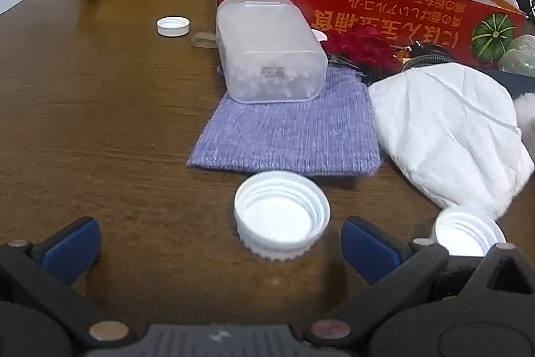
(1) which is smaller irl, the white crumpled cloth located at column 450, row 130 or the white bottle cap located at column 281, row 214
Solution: The white bottle cap.
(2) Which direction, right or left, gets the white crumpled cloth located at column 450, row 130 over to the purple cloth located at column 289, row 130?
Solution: Left.
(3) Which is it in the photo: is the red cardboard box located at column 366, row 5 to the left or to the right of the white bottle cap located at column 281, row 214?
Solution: Right.
